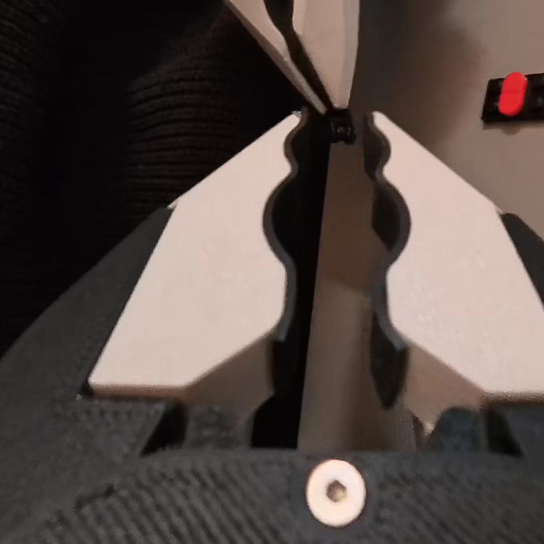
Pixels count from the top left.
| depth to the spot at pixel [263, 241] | 8.9 centimeters |
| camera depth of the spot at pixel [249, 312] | 7.8 centimeters |
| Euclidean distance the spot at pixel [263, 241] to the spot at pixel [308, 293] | 15.3 centimeters |
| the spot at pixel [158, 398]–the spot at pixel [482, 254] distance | 5.5 centimeters |
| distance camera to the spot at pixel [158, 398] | 7.1 centimeters |
